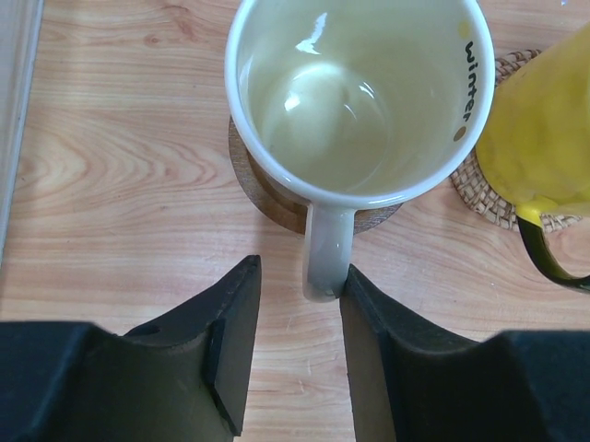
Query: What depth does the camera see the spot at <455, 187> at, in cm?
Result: 21.1 cm
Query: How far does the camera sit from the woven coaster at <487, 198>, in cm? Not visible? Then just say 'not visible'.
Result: 20.9 cm
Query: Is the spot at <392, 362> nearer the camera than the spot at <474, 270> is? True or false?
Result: True
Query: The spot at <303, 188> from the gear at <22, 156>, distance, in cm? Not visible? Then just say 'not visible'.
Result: not visible
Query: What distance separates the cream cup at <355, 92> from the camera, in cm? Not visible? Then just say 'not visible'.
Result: 18.0 cm
